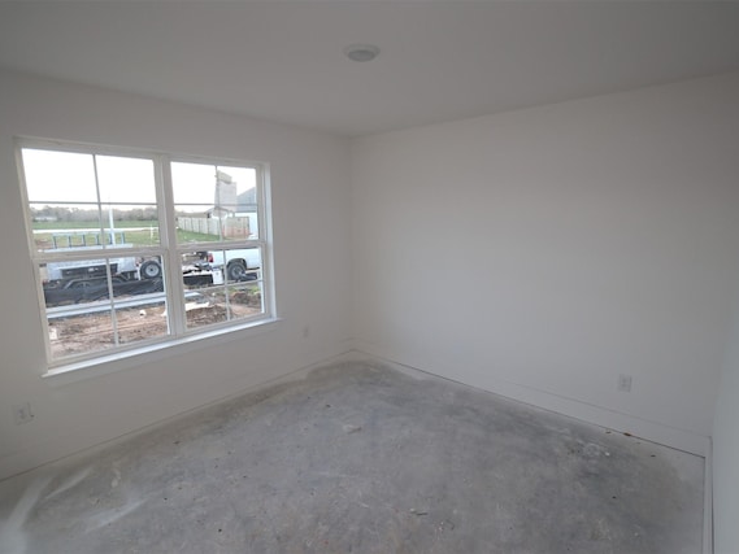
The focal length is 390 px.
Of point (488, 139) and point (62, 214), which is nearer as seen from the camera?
point (62, 214)

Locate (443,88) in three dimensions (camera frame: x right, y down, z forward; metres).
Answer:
(0.47, -1.19, 2.46)

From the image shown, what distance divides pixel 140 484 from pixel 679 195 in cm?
367

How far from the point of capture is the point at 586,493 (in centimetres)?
217

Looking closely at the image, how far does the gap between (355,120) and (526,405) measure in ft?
9.02

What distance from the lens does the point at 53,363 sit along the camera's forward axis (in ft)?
8.22

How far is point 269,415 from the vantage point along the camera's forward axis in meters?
3.02

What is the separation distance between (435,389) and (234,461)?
1759 millimetres

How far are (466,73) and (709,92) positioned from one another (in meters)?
1.43

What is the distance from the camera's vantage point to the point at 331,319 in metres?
4.21

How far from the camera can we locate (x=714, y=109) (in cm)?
225

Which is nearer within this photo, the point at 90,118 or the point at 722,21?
the point at 722,21

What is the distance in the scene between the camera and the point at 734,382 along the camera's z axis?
1896 millimetres

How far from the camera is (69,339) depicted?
8.49 feet

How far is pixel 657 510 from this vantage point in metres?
2.05

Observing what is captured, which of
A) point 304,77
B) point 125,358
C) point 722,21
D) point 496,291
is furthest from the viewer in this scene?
point 496,291

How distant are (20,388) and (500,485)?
2.89 metres

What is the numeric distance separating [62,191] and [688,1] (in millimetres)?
3341

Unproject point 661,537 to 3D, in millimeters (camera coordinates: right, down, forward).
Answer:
(1406, 1256, 1878)

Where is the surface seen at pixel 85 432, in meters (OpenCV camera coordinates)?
(-1.88, 1.03, 2.58)

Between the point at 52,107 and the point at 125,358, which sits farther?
the point at 125,358

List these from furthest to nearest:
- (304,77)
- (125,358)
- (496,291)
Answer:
(496,291), (125,358), (304,77)

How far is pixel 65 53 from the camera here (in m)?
1.91
